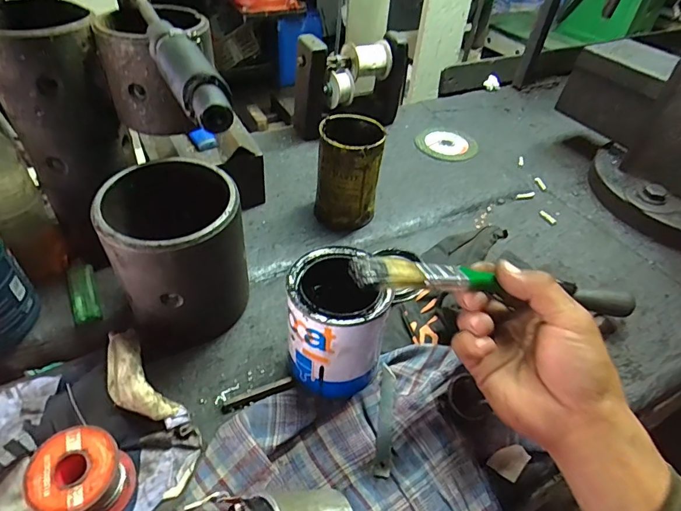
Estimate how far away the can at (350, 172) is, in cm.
51.2
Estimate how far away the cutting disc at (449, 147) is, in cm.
69.1
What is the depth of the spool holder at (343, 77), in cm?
64.7
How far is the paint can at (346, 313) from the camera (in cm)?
36.4
